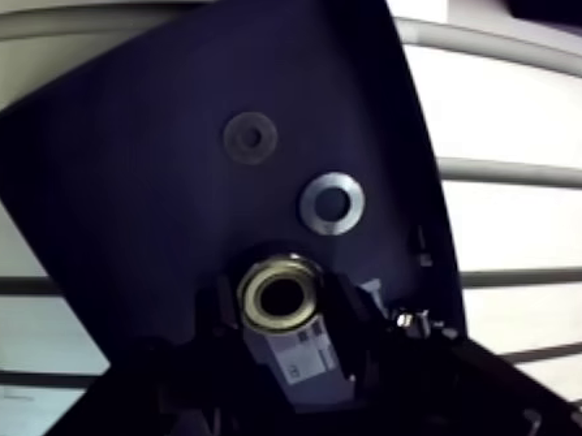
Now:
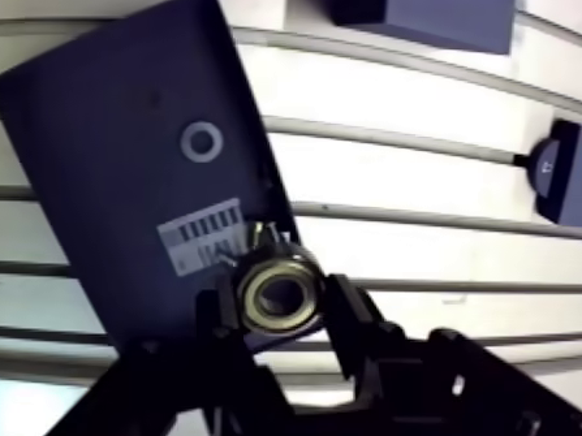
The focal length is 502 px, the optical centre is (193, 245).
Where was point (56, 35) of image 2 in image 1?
[86, 37]
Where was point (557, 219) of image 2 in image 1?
out of view
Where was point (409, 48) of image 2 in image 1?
out of view
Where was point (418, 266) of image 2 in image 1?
[570, 329]
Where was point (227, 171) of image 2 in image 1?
[367, 244]
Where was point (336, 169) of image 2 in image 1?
[501, 225]
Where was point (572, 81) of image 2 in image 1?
out of view
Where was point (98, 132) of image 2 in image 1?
[166, 194]
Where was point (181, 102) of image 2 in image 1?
[300, 141]
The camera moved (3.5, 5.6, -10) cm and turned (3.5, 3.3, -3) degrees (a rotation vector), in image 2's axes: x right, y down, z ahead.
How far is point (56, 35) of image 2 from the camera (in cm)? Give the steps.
Match in image 1: (86, 37)
Lens distortion: too large to triangulate
Estimated depth ~ 25.5 cm
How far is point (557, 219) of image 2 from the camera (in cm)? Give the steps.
Match in image 1: out of view, so can't triangulate
Estimated depth ~ 28.8 cm
